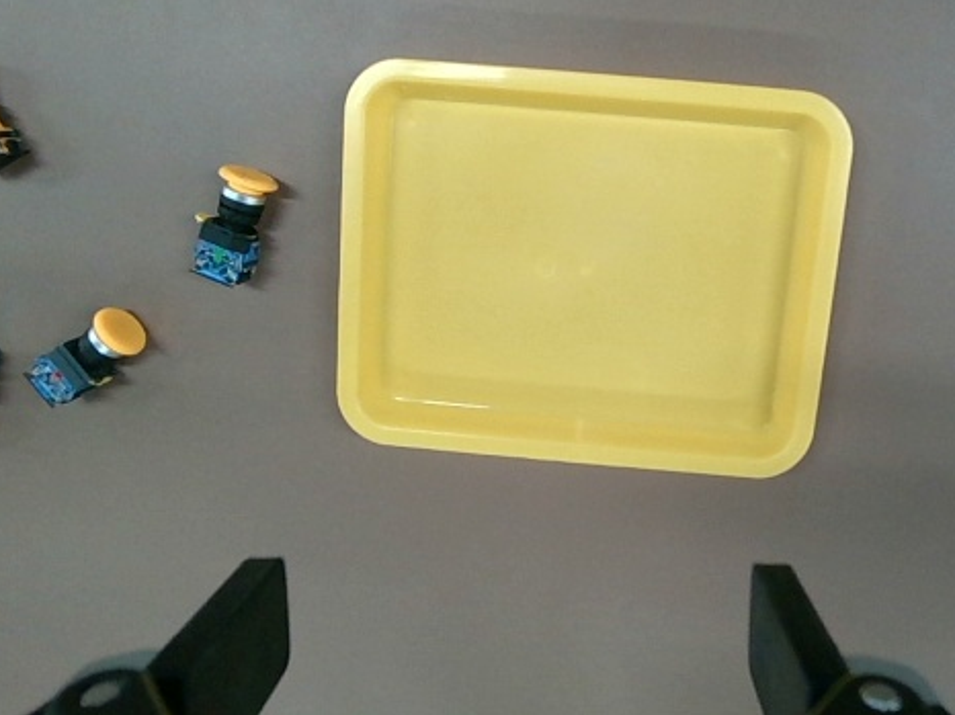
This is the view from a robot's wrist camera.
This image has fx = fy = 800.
Prompt: vertical gripper-frame offset to the yellow tray near <353, 248>, in centimetres? Digits only. Use signs: + is up.
Response: 4.7

Prompt: How far apart sideways are the gripper tips and the yellow tray near <353, 248>, and in what direction, in centimetres? Digits only. Use signs: + is right.
Response: -14.0

Prompt: Moving forward 20 cm along where it's aimed, does the hand stay short of the yellow tray near <353, 248>? (Y/N)
Response: Y.

